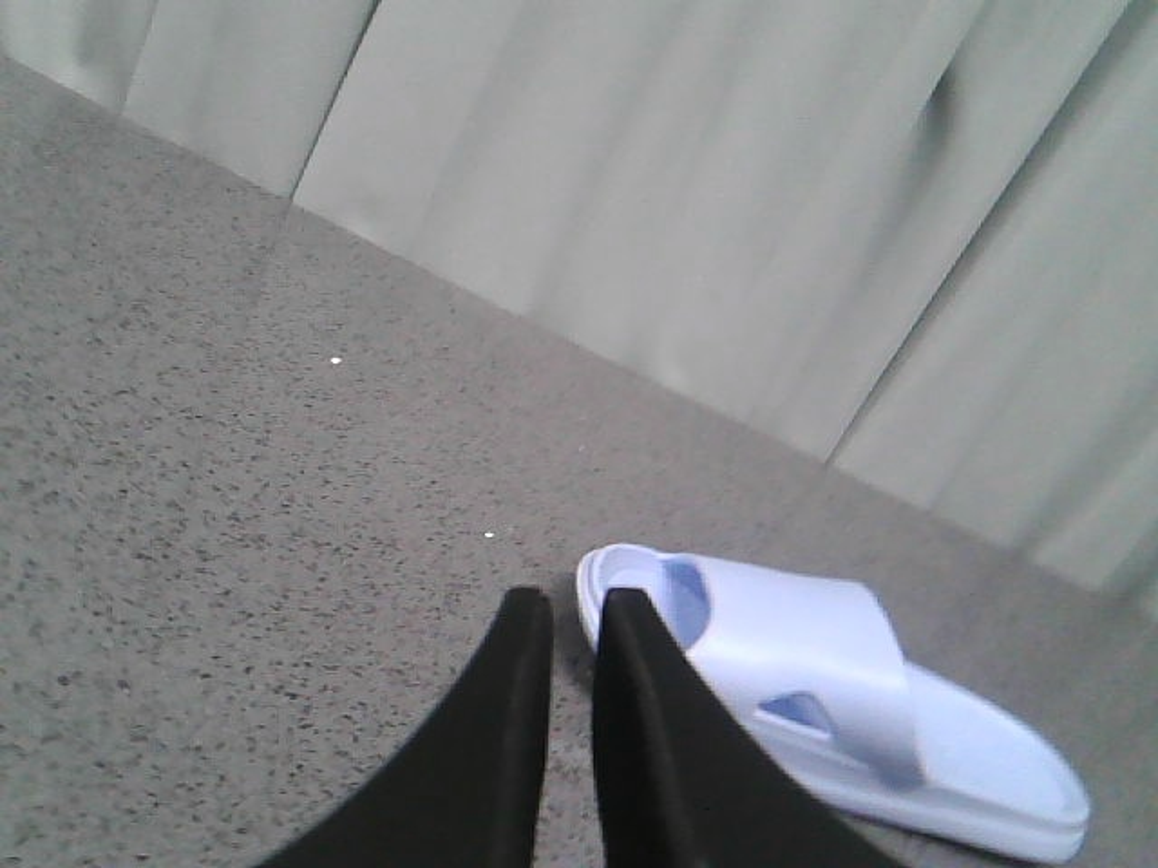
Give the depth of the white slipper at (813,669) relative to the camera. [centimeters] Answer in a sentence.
I'd say 33.1 cm.
